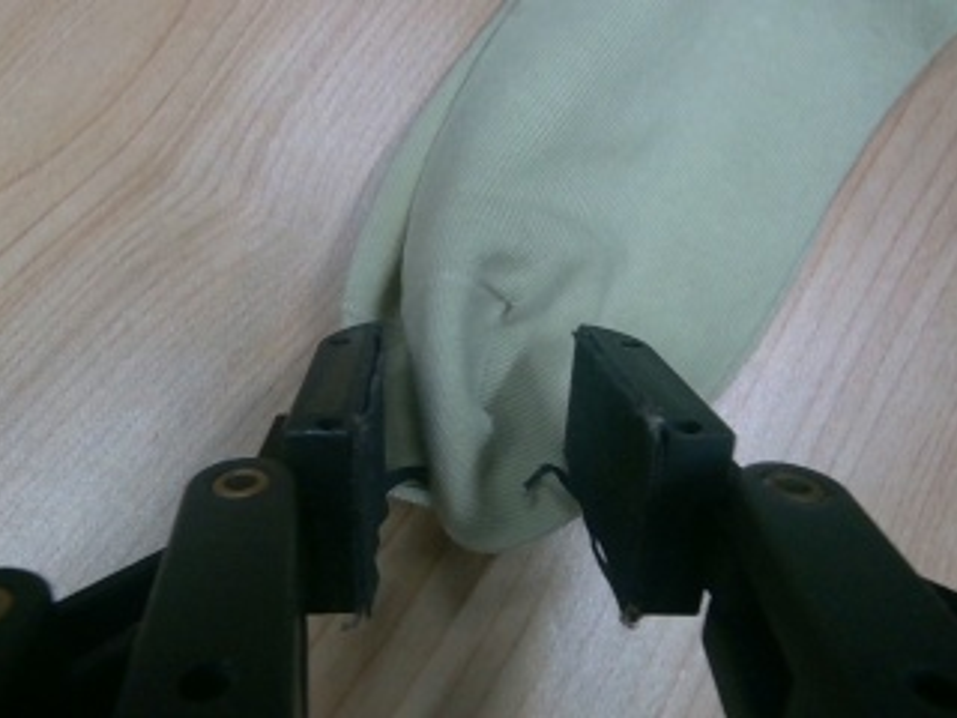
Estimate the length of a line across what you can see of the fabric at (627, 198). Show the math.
True span ≈ 8.0 cm
Edges: (451, 71), (776, 306)
Span in the image = √((776 - 451)² + (306 - 71)²) = 401 px
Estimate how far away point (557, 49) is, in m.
0.115
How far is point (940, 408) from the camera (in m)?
0.125
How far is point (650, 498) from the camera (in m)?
0.070
